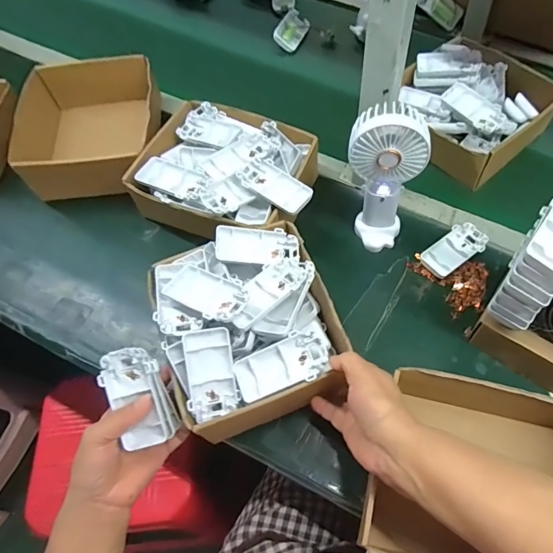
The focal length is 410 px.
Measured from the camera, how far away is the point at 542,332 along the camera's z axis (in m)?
0.426

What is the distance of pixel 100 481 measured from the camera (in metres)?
0.378

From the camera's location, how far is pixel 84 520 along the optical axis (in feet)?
1.218

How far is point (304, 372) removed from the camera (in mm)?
405

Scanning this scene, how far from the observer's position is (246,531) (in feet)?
1.594

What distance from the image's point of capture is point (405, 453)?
29.3cm

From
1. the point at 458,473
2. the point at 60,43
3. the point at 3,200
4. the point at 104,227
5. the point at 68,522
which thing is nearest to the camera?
the point at 458,473

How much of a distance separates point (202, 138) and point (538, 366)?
534 millimetres

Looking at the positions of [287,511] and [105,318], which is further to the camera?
[105,318]

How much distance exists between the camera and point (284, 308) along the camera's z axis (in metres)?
0.444

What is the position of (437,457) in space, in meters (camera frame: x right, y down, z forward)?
(0.122, 0.138, 0.286)

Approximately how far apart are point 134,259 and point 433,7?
734 millimetres

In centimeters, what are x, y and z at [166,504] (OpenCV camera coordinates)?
(-18.0, 38.1, 66.8)

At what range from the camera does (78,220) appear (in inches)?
25.71

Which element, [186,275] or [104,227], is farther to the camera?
[104,227]

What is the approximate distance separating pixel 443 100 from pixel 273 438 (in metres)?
0.542

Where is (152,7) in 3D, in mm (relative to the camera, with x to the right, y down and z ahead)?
(-240, -530, 952)

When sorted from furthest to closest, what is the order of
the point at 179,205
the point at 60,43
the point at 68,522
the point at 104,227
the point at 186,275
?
the point at 60,43
the point at 104,227
the point at 179,205
the point at 186,275
the point at 68,522

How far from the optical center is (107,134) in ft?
2.450

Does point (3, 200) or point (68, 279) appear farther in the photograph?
point (3, 200)

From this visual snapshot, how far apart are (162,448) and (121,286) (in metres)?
0.241

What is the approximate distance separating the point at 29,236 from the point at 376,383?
0.548 meters

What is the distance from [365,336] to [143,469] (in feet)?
0.942
